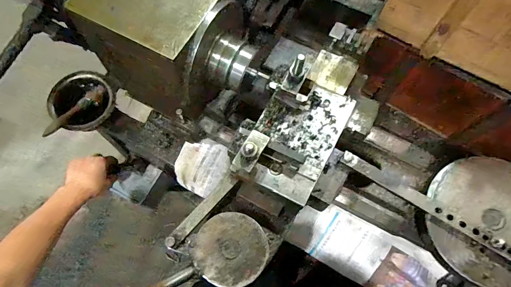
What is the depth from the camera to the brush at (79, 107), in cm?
63.4
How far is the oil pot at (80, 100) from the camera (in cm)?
64.7
